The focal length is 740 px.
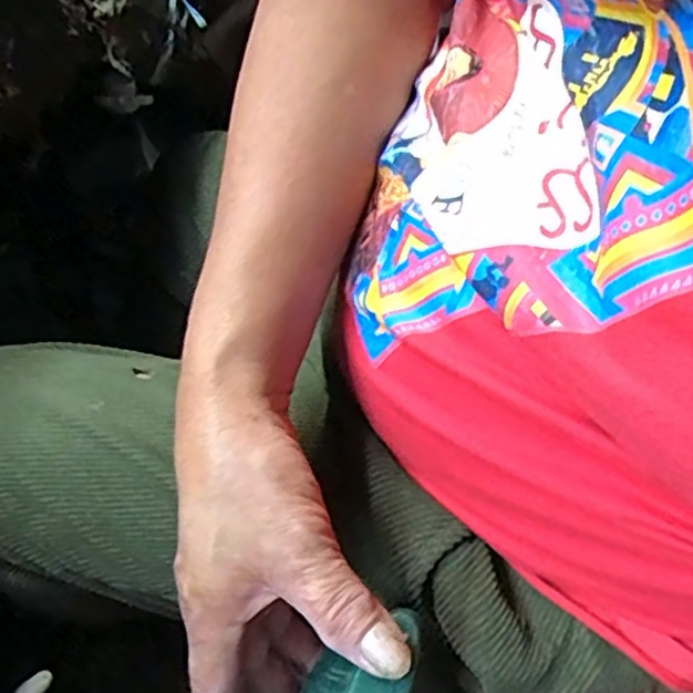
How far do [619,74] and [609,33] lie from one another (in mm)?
18

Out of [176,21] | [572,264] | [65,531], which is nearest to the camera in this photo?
[572,264]

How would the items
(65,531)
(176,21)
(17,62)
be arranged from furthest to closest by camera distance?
1. (176,21)
2. (17,62)
3. (65,531)

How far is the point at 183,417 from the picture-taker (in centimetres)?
30.4

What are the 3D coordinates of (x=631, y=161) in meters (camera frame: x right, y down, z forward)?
(0.084, -0.054, 0.222)

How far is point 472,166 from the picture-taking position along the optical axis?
292mm

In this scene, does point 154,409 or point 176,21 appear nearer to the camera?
point 154,409

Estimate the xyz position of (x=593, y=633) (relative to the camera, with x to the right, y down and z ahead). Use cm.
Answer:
(11.5, 13.5, 34.2)

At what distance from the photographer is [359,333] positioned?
1.154 feet

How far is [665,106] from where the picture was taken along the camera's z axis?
21.6 cm

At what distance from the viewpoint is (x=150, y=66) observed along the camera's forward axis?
0.635 m

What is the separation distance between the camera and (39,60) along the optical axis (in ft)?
1.668

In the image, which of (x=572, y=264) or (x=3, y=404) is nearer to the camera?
(x=572, y=264)

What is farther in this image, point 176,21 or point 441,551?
point 176,21

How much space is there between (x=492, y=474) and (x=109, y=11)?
452 mm

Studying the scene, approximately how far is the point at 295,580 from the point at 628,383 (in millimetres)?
146

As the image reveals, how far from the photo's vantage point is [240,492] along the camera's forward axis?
0.285 meters

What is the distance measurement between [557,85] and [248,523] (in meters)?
0.206

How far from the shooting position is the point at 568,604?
34.3 cm

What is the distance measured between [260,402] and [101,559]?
17.5 centimetres

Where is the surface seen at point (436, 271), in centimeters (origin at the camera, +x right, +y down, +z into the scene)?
(3.7, -3.0, 30.7)

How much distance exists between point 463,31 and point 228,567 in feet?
0.791

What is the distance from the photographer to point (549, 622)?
1.133 feet
